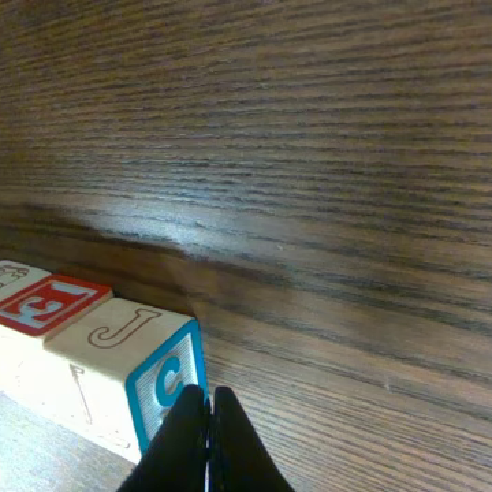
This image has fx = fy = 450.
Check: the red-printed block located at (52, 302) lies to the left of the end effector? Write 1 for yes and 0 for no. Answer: 1
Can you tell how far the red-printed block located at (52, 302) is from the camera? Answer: ~131 mm
